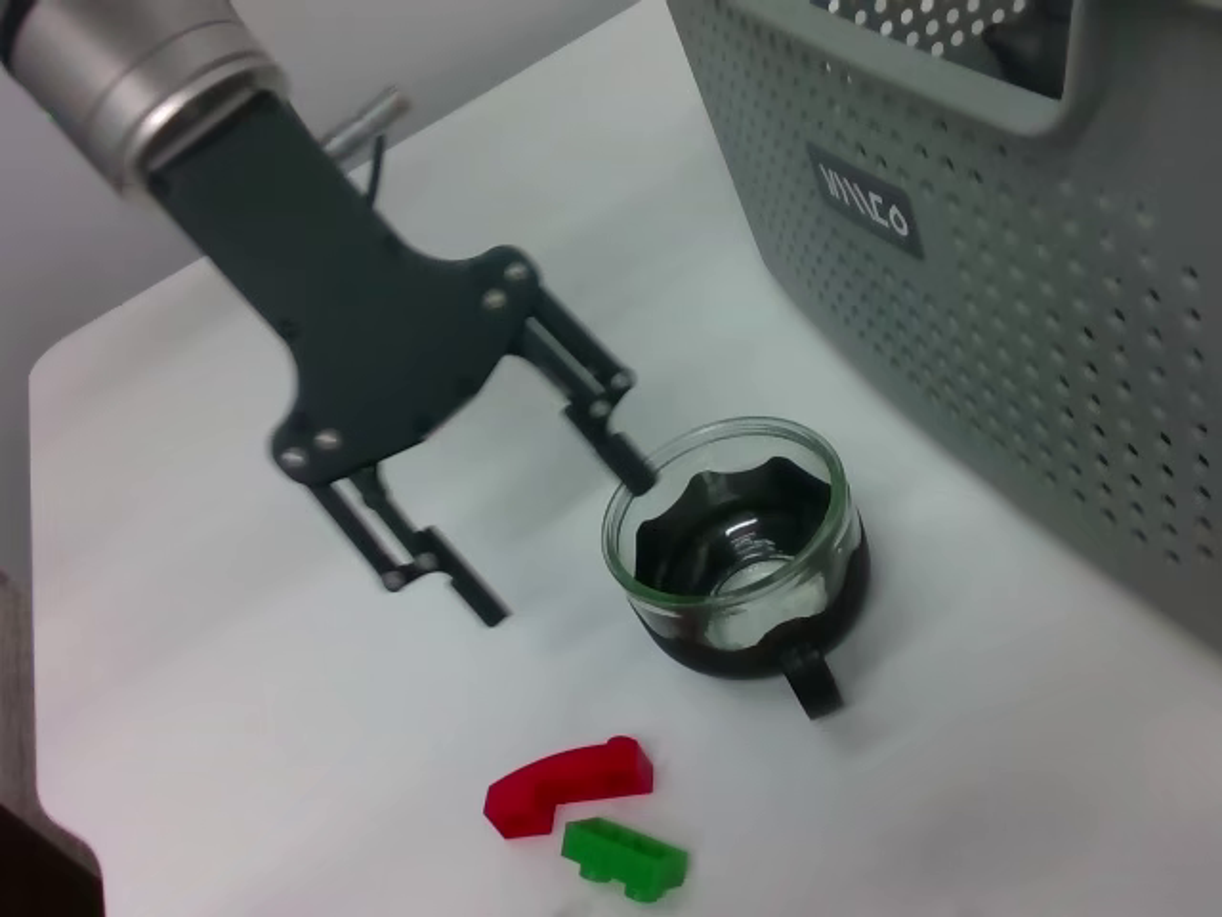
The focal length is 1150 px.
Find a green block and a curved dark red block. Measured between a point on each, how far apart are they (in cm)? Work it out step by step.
Green block: at (608, 851), depth: about 31.5 cm
Curved dark red block: at (613, 768), depth: about 33.4 cm
Gap across the image: about 1.7 cm
Depth gap = 33.4 - 31.5 = 1.9 cm
Distance = sqrt(gap across the image^2 + depth gap^2) = sqrt(1.7^2 + 1.9^2) = 2.5 cm
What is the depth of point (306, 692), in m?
0.426
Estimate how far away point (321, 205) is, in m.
0.279
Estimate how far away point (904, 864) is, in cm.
29.7
